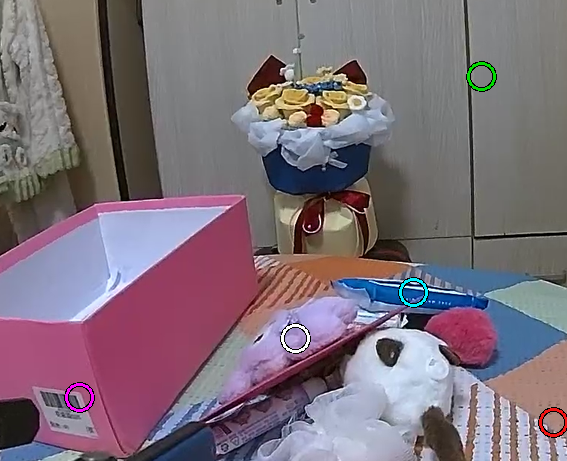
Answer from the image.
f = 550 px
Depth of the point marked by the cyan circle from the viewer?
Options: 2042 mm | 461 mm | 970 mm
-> 461 mm
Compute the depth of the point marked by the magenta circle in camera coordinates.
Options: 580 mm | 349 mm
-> 349 mm
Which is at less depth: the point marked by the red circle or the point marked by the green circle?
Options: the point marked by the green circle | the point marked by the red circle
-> the point marked by the red circle
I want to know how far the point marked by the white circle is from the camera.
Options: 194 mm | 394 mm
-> 394 mm
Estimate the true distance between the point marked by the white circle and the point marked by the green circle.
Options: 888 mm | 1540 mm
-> 888 mm
